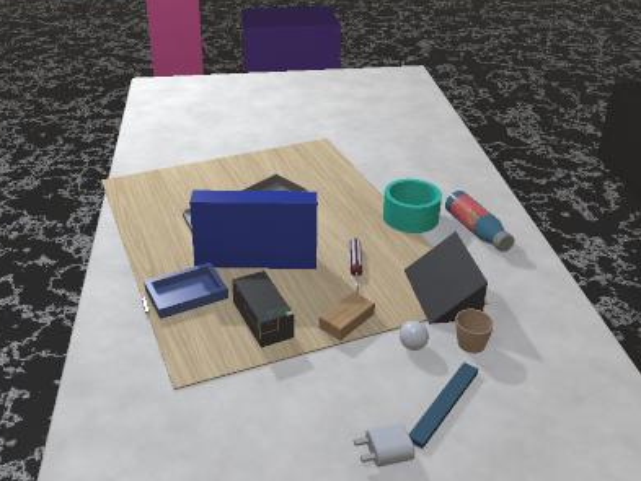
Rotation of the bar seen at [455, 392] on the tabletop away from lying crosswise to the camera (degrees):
55
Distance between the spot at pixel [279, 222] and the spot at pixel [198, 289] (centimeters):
15
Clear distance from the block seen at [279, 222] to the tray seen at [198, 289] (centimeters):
1
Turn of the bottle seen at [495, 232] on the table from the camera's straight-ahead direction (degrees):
26
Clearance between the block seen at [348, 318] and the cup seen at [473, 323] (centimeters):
11
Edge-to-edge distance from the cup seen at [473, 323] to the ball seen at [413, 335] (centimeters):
4
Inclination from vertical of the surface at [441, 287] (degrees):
50
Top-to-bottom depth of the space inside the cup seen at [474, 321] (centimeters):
4
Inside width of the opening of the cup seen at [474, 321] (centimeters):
4
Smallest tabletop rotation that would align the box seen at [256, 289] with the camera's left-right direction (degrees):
63
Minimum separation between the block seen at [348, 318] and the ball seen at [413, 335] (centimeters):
5
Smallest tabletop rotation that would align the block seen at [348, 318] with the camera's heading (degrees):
40
